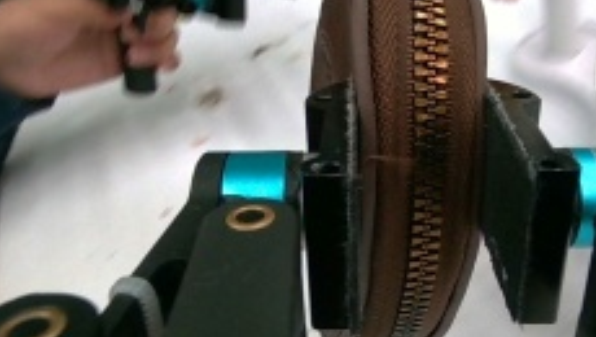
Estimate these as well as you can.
[request] Which is nearer to the camera, would you say: pixel x=117, y=73 or pixel x=550, y=302?
[reply] pixel x=550, y=302
[request] Give me the depth of pixel x=45, y=273. Answer in centimetres. Leave out the unit.
[reply] 35
[request] For this image, determine the depth of the round brown zippered leather pouch at x=402, y=110. Answer in centimetres. Leave out the unit.
[reply] 10
[request] Quick one: depth of pixel x=470, y=9? Answer in centimetres. Leave out the unit.
[reply] 11
